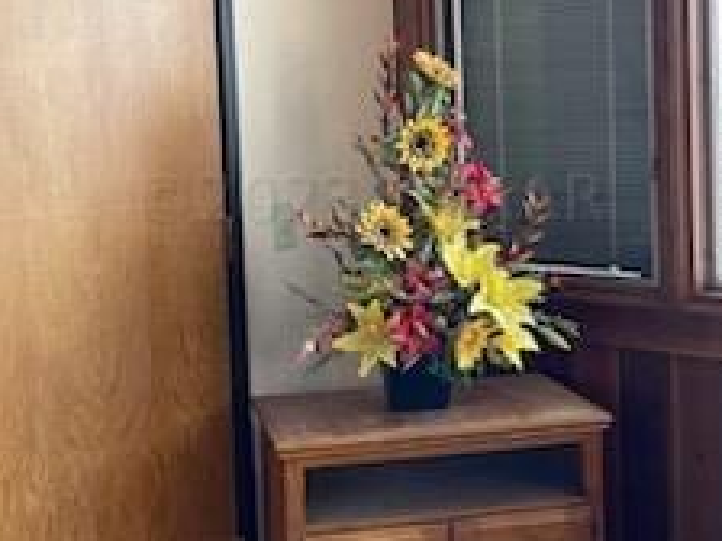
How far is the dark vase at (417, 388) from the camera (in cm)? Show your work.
Edges: (383, 388), (451, 388)
Physical size ≈ 14.8 cm
Size in pixels = 451 - 383 = 68 px
Focal length ≈ 1140 px
Depth = focal length · physical size / size in pixels = 1140 · 14.8 / 68 = 248.1 cm
